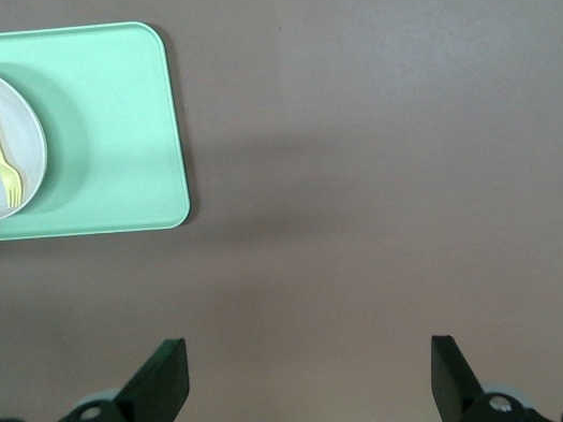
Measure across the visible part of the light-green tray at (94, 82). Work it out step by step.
Actual size ~ 27.0 cm
Opposite edges: (76, 27), (91, 233)
Size in the image = sqrt((91 - 76)**2 + (233 - 27)**2) = 207 px
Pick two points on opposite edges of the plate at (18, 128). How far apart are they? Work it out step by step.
Actual size ~ 6.0 cm
Opposite edges: (1, 147), (45, 147)
Size in the image = 45 - 1 = 44 px
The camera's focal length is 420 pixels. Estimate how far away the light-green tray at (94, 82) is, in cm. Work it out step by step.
Distance = focal length * actual size / size in the image = 420 * 27.0 / 207 = 54.8 cm
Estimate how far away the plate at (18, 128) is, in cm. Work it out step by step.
Distance = focal length * actual size / size in the image = 420 * 6.0 / 44 = 57.3 cm
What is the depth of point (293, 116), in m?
0.534
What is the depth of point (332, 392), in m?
0.631
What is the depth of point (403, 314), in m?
0.597
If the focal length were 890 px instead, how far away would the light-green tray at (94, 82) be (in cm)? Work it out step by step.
Distance = focal length * actual size / size in the image = 890 * 27.0 / 207 = 116.1 cm
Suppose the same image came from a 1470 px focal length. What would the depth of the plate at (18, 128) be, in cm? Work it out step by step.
Distance = focal length * actual size / size in the image = 1470 * 6.0 / 44 = 200.5 cm
